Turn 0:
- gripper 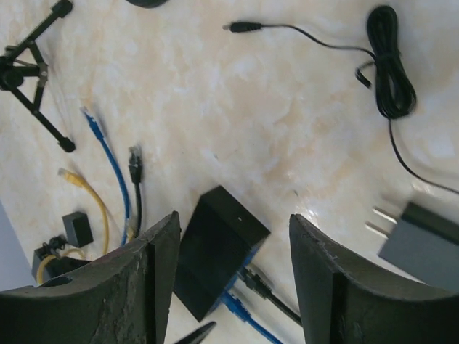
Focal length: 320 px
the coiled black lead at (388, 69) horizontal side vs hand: Right
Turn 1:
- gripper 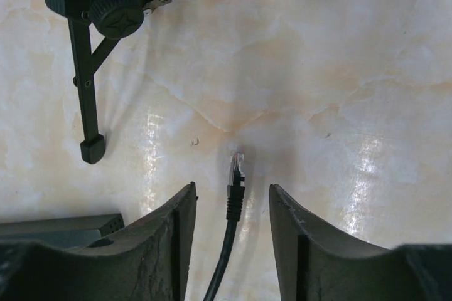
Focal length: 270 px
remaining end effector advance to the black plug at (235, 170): 26 mm
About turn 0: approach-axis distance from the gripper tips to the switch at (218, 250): 52 mm
